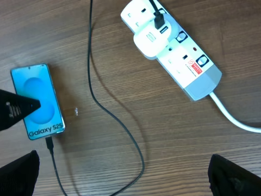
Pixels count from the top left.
alignment offset from the gripper axis to the socket at 180,51 (mm; positive means right and down):
[93, -18]
alignment offset from the gripper axis to the charger at 89,54 (mm; count right and down as positive):
[-72, -2]
